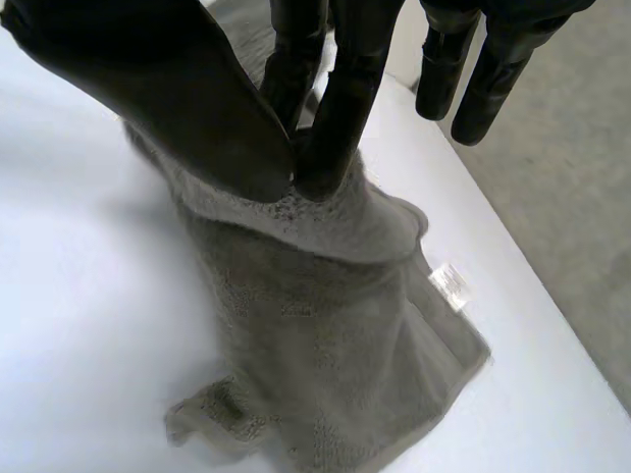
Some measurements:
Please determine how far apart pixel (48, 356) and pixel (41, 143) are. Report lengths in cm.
About 21.2cm.
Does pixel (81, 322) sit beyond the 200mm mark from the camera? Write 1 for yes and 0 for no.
1
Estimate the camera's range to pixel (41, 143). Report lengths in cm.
About 37.4cm.
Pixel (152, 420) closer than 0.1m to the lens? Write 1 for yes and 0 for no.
0
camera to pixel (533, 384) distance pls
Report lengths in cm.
About 48.8cm.
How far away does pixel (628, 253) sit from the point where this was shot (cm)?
About 58.0cm.
